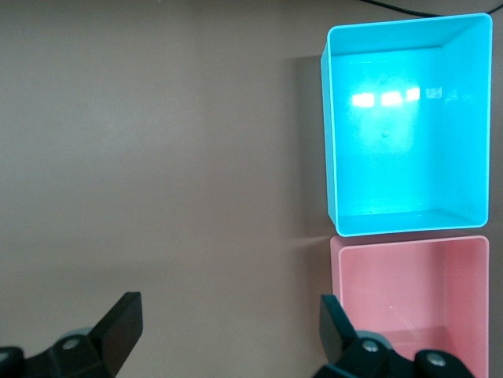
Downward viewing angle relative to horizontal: 83 deg
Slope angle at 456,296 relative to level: 86 deg
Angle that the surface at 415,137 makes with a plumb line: 90 deg
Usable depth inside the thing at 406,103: 9.4 centimeters
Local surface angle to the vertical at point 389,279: 90 deg
